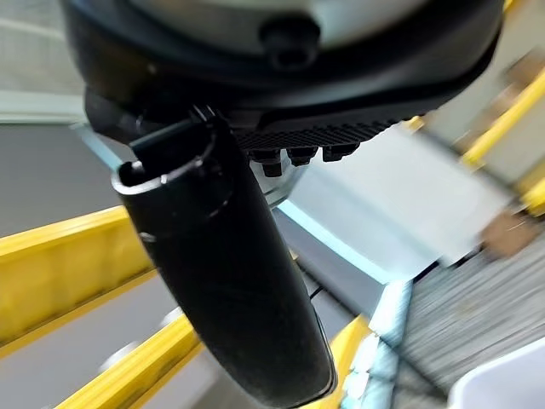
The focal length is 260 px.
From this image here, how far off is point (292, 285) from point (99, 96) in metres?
0.063

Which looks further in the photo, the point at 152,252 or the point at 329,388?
the point at 329,388

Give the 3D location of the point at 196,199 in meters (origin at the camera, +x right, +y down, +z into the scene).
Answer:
(-0.016, -0.003, 0.055)

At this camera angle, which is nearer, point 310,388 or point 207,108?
point 207,108

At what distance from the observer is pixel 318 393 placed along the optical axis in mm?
90

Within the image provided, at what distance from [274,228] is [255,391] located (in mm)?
49

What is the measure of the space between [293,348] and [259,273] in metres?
0.028

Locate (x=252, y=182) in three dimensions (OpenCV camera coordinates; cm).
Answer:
(-0.5, -0.7, 6.3)

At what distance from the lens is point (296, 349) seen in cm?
7.4

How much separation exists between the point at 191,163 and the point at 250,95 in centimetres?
1.8

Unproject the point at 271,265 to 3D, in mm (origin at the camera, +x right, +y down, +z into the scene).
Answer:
(0, 13, 64)

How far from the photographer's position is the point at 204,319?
2.52 inches

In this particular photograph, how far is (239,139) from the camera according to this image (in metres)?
0.070

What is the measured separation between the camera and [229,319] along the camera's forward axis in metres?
0.064

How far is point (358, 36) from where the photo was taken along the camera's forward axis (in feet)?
0.147

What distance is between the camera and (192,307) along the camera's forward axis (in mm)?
63

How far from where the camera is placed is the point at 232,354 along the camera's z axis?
0.070 meters

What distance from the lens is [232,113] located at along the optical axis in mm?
56

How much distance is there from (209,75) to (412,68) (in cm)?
3.8

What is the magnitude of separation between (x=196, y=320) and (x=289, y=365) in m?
0.031

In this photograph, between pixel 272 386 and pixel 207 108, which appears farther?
pixel 272 386
